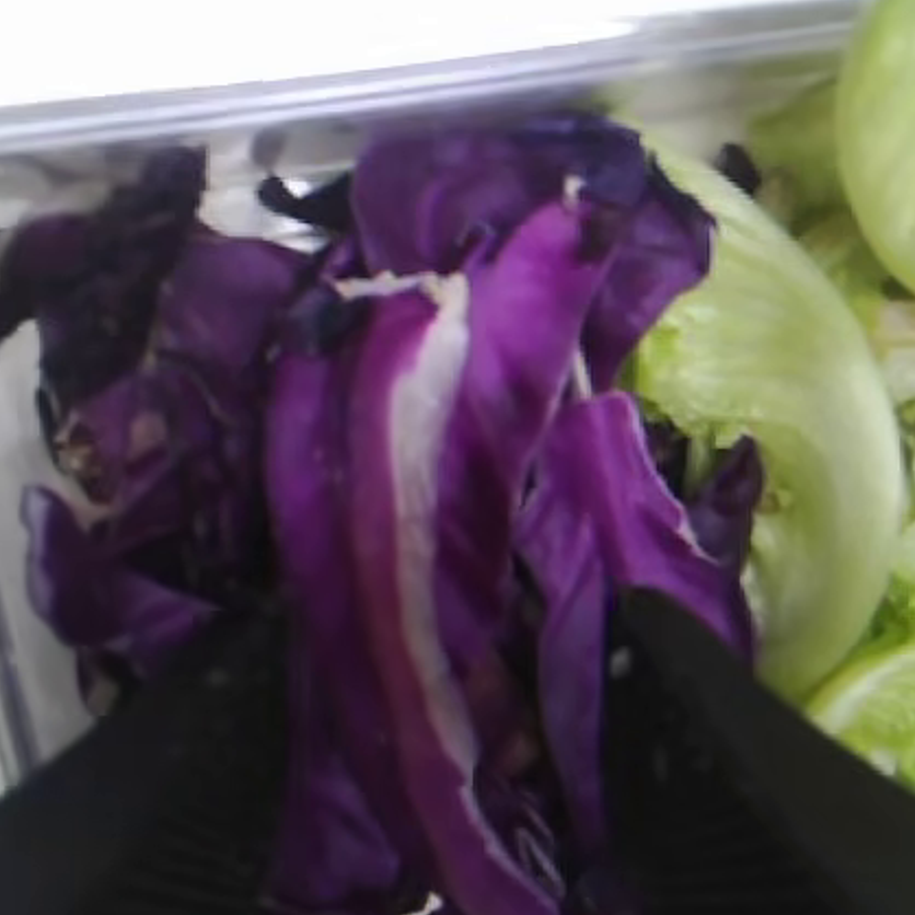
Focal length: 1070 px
### Tell me the end-effector-frame translation to the cabbage at pixel <438, 539>. No need to be exact. Reply in plain English.
The three-part move needed to put the fingertips on the cabbage at pixel <438, 539> is 0 cm left, 1 cm up and 2 cm forward.

